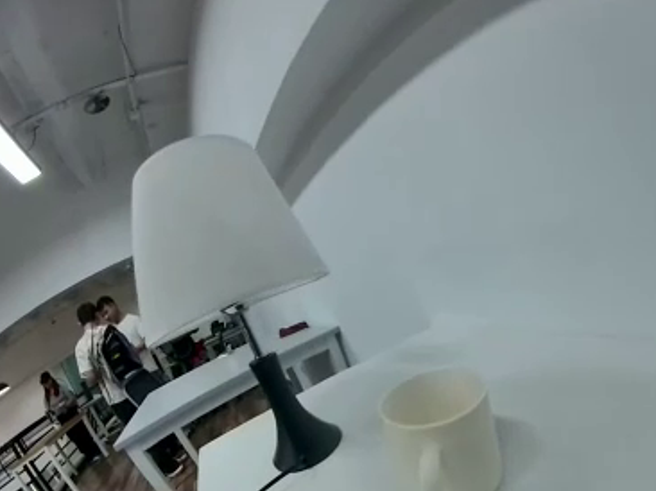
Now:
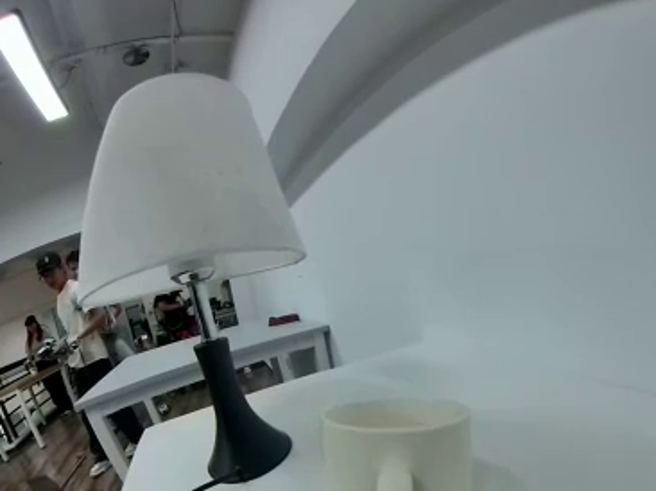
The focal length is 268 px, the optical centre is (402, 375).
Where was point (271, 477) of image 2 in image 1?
[332, 460]
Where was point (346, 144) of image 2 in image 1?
[325, 154]
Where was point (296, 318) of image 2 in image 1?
[305, 325]
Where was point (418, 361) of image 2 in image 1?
[431, 345]
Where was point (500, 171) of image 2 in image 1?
[475, 163]
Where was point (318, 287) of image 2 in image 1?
[323, 291]
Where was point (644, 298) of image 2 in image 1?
[618, 258]
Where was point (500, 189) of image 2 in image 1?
[478, 179]
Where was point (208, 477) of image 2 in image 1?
[277, 470]
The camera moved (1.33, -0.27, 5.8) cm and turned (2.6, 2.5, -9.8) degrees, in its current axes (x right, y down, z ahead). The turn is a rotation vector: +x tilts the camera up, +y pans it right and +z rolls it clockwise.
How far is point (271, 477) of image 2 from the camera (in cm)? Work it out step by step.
Match in image 1: (332, 460)
Lens distortion: too large to triangulate
Depth ≈ 23.0 cm
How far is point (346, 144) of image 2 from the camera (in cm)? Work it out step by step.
Match in image 1: (325, 154)
Lens distortion: too large to triangulate
Depth ≈ 62.7 cm
